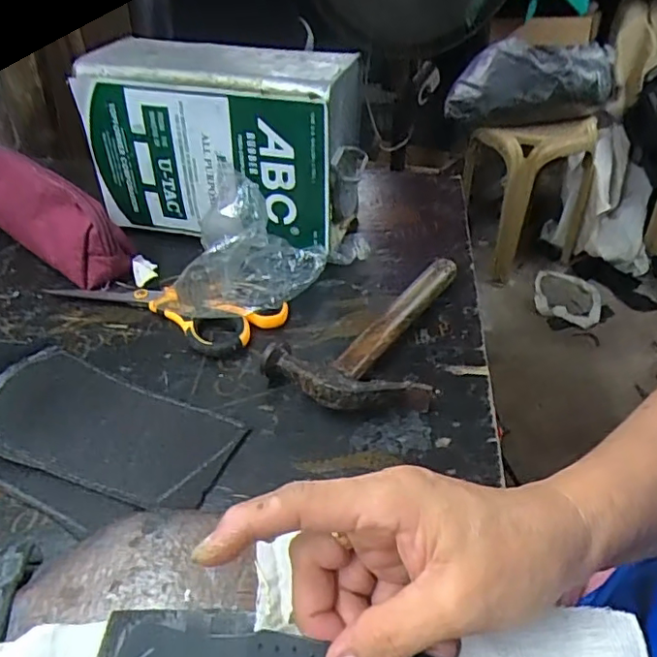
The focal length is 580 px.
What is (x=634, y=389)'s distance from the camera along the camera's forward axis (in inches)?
53.76

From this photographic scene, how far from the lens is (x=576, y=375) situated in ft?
4.664

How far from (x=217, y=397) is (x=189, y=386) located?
0.026 metres

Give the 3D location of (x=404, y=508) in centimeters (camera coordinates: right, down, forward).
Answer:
(3.0, 7.1, 23.0)

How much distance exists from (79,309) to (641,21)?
163.2 centimetres

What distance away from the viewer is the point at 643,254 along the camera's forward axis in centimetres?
164.6

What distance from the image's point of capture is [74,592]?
0.923ft

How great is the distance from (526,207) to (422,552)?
5.067 feet

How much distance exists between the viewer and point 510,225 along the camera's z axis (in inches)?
63.06

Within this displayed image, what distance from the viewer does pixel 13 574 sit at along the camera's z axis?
286 mm

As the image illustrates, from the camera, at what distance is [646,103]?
58.30 inches

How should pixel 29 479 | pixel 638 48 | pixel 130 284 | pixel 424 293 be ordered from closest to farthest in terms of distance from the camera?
pixel 29 479, pixel 424 293, pixel 130 284, pixel 638 48

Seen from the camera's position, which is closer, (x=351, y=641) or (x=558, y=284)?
(x=351, y=641)

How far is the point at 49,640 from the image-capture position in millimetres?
258

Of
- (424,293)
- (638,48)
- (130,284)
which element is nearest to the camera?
(424,293)

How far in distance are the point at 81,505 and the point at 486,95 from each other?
1399 millimetres

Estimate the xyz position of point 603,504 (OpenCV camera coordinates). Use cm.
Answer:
(11.9, 7.6, 25.3)

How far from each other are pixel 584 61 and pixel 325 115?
1201 mm

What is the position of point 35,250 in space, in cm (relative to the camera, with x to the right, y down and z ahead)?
(-27.4, -7.3, 54.4)

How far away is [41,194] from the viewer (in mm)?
520

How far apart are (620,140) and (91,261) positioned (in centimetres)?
155.8

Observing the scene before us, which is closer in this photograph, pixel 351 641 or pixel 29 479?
pixel 351 641

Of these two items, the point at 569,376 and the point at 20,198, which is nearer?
the point at 20,198
